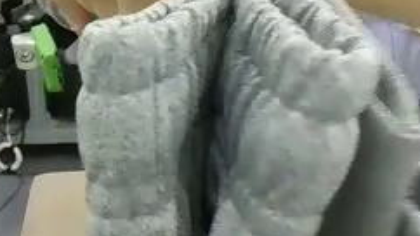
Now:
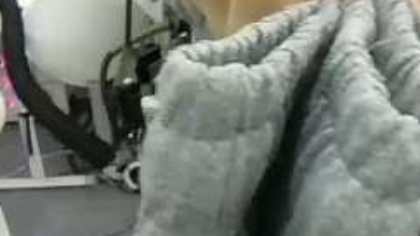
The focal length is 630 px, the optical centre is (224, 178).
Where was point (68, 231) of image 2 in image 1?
out of view
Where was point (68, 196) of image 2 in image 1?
out of view
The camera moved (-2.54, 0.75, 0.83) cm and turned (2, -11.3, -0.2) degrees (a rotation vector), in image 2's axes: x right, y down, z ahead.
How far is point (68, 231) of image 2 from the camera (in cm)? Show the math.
In image 1: out of view, so can't triangulate
Estimated depth ≈ 254.2 cm
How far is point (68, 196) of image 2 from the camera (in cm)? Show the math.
In image 1: out of view, so can't triangulate
Estimated depth ≈ 276.5 cm
